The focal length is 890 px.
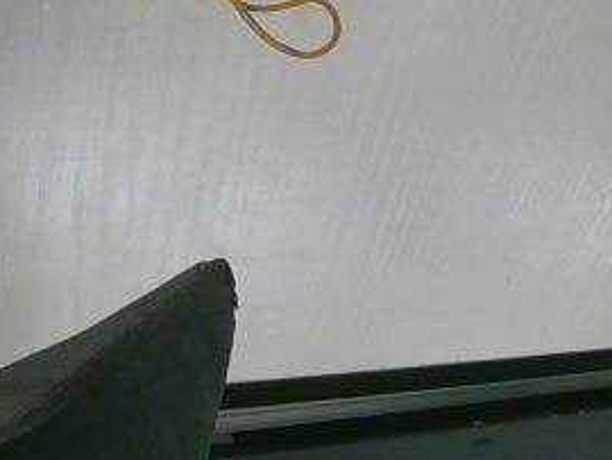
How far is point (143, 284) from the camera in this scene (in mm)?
261

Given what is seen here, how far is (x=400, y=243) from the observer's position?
28.0cm

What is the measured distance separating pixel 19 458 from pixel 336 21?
0.513 ft

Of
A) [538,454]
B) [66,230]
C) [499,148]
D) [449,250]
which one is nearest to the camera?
[66,230]

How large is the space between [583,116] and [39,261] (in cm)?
16.1

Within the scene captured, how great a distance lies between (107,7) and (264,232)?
0.271 ft

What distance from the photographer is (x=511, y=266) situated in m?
0.30

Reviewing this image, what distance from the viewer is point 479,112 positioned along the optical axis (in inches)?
9.93

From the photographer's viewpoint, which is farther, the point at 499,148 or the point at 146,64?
the point at 499,148

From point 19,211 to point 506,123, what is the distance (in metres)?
0.13

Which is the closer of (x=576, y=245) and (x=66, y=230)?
(x=66, y=230)

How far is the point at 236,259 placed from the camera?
0.27 meters

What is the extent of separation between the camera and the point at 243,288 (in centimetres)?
27.4

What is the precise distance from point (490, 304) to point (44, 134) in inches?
6.56

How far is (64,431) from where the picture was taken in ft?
0.30

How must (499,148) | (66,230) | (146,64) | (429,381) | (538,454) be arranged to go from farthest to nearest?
(538,454) → (429,381) → (499,148) → (66,230) → (146,64)

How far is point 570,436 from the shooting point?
0.40 m

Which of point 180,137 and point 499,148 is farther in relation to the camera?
point 499,148

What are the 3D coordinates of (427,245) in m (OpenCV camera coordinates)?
(0.039, 0.005, 0.284)

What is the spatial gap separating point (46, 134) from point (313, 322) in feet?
0.36

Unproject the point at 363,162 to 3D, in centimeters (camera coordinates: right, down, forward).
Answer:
(1.7, -1.9, 25.3)

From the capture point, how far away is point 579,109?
263 millimetres

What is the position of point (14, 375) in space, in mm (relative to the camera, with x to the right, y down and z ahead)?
(-31, 15, 102)
